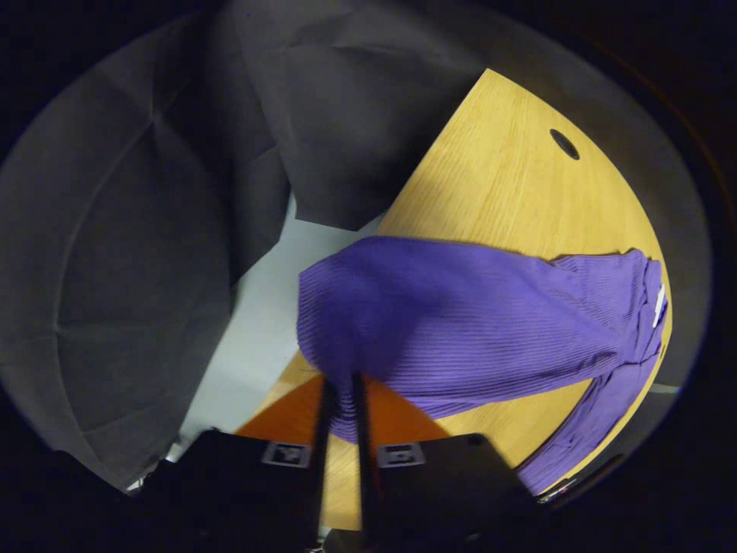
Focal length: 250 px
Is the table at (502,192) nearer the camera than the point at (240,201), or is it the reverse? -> Depth-wise, of the table at (502,192) and the point at (240,201), the nearer is the table at (502,192).
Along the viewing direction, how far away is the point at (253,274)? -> Seen from the camera, the point at (253,274) lies at a depth of 70.2 centimeters.
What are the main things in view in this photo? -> A purple ribbed cloth item, a wooden tabletop, dark sheet-like material and a gripper with orange fingertips are in view.
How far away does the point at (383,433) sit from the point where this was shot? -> The point at (383,433) is at a depth of 7.3 centimeters.
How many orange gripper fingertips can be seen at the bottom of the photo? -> Two orange gripper fingertips can be seen.
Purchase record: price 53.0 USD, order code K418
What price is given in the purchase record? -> The price given is 53.0 USD.
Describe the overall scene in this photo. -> A wide-angle view looks down past a gripper onto a light wood surface where a soft purple item is spread out. Dark material surrounds much of the work area, and the corners of the image fade to black.
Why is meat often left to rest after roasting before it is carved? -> Resting helps the meat hold on to more of its juices when it is cut.
